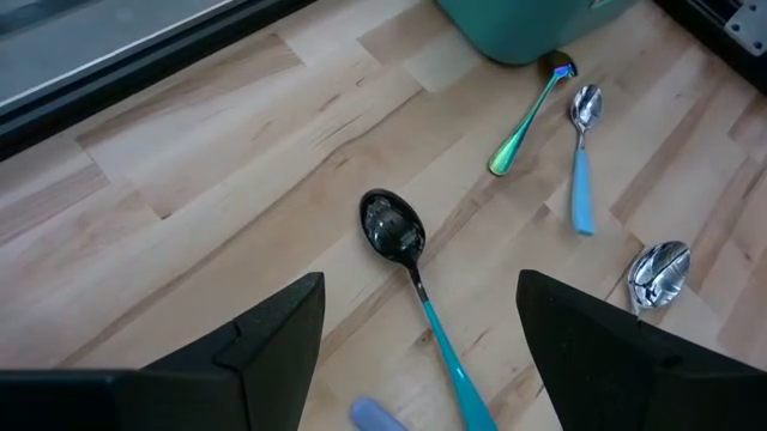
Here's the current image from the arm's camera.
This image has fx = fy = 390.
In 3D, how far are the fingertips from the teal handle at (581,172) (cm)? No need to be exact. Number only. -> 28
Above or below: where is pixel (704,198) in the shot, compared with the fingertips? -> above
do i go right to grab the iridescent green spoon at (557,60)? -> yes
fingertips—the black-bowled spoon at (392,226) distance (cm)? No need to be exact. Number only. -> 17
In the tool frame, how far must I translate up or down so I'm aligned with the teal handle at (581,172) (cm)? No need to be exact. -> 2 down
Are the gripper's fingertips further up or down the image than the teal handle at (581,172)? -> down
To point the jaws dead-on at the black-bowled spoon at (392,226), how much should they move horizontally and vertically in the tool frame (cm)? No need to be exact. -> 1 left; 4 down
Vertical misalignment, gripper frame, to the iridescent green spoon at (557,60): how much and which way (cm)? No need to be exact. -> 7 up
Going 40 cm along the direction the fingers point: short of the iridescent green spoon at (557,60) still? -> no
